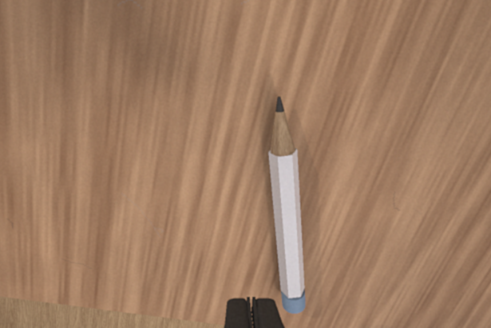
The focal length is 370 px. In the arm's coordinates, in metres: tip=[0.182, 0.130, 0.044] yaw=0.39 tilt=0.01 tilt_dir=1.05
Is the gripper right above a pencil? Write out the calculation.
Pencil: pixel (287, 213)
Where the gripper would land: (240, 207)
Error right in the image ~ 0.017 m
Error up in the image ~ 0.005 m
Image right, in the arm's axes = (cos(yaw), sin(yaw)) = (cos(0.39), sin(0.39)) = (0.925, 0.380)
Image up, in the arm's axes = (-sin(yaw), cos(yaw)) = (-0.380, 0.925)
Move = error right * image right + error up * image up = 0.017 * (0.925, 0.380) + 0.005 * (-0.380, 0.925) = (0.014, 0.011) m
Target = tip + move = (0.182, 0.130) + (0.014, 0.011) = (0.196, 0.141) m
Length of the move = sqrt(0.014**2 + 0.011**2) = 0.018 m
Lined up (within 0.02 m)? 0.018 < 0.02, so yes
